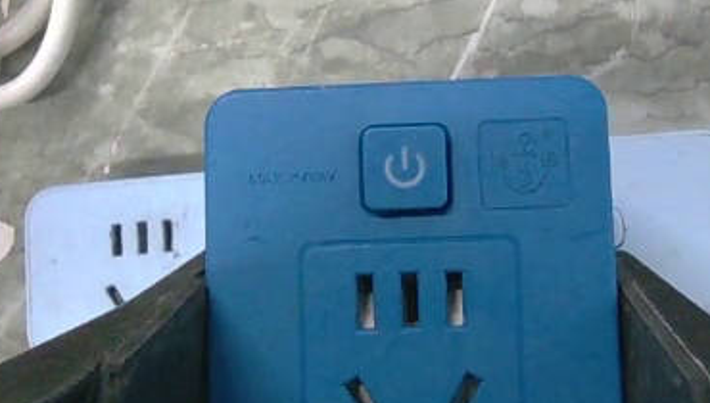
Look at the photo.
- The spot at (701,217) and the spot at (473,325): which is further from the camera?
- the spot at (701,217)
- depth of the spot at (22,258)
Use cm.
- 24.4 centimeters
- need distance the spot at (553,192) to the spot at (428,286)
Use cm.
- 2.2 centimeters
- how much deeper in the frame is the spot at (561,58) than the spot at (428,286)
Use cm.
- 10.9 centimeters
- Where along the depth axis is the spot at (553,192), counting from the camera? Use cm.
- 11.4 centimeters
- How far is the spot at (219,371) from me, looking through this camera? Use cm.
- 12.0 centimeters
- So how far is the spot at (473,325) from the spot at (561,58)? Use cm.
- 13.0 centimeters
- Say how far the spot at (219,371) is from the spot at (701,217). Use cm.
- 12.4 centimeters
